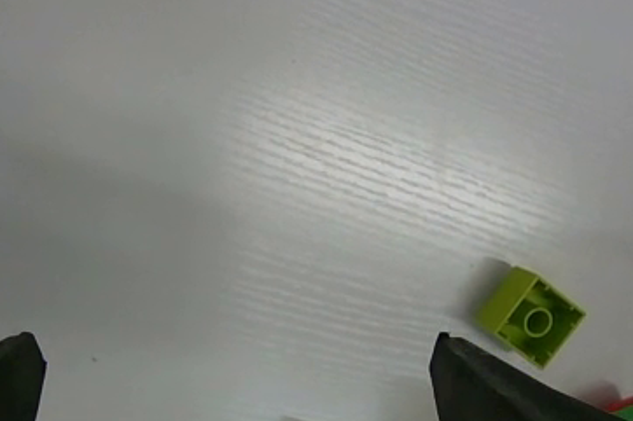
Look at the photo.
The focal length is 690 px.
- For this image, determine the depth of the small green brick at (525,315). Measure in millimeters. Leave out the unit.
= 292
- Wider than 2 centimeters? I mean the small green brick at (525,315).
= Yes.
